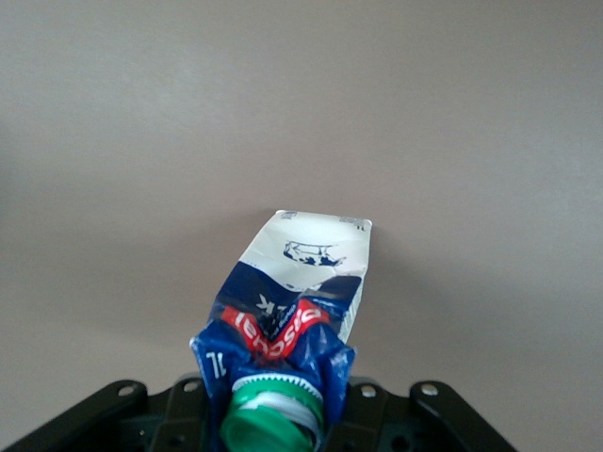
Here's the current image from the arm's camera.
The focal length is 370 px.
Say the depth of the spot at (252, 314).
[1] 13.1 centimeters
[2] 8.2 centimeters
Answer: 1
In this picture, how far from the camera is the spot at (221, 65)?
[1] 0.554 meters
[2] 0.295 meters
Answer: 2
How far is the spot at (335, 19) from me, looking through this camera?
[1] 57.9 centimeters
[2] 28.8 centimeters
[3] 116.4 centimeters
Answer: 2
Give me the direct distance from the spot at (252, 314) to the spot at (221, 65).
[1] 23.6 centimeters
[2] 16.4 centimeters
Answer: 1
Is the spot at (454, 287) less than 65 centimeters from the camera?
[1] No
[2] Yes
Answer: 2
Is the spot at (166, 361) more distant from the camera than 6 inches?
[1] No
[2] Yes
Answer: 2
